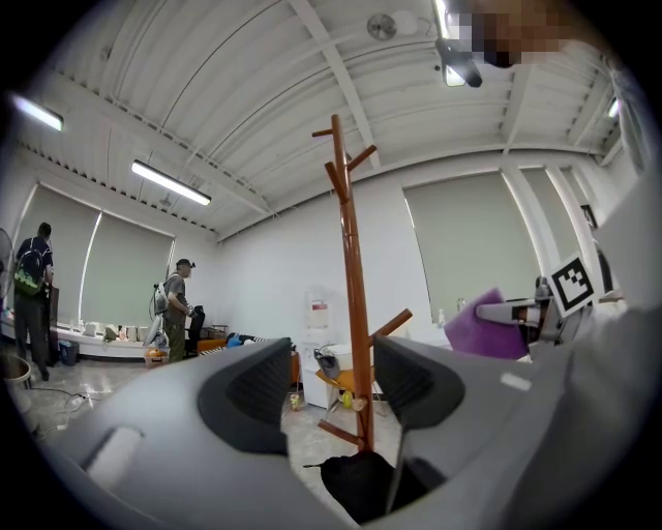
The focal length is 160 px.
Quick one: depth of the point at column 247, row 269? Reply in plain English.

Estimated at 2.63 m.

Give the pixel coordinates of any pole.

column 354, row 301

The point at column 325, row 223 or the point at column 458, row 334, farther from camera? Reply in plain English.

That's the point at column 325, row 223.

